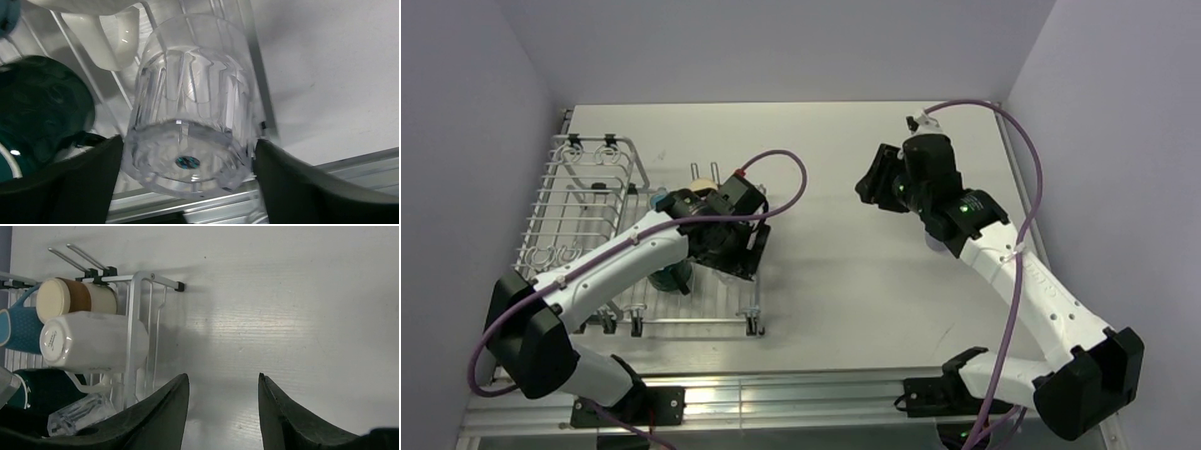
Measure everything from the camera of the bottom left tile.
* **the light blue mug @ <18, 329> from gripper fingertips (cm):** 37
